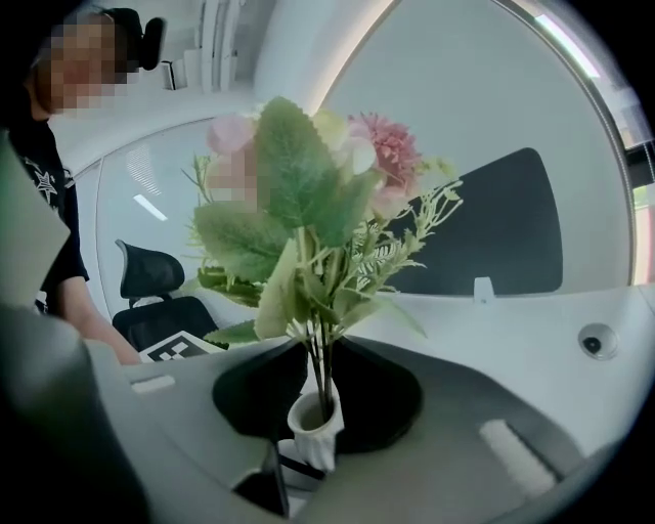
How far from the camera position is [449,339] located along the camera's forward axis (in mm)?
206

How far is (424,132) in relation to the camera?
0.326 meters

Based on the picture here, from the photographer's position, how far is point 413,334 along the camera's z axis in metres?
0.267

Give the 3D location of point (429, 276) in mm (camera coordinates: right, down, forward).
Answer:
(257, 44, 337)

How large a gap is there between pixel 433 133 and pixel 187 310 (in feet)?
3.549

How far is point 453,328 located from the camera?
223 mm

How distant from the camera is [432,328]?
25.6 cm

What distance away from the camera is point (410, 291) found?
40.4 cm

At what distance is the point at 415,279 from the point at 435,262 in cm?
8.4

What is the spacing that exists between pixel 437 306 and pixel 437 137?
0.452 meters

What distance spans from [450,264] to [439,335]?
0.150 metres

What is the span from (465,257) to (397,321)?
20.6 centimetres

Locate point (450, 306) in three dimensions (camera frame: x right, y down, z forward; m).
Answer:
(0.283, 0.107, 0.283)

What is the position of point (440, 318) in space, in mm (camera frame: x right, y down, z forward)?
(242, 126, 268)

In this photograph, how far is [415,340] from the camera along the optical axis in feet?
0.826

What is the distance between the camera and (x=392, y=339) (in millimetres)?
285

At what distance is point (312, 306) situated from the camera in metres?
0.097
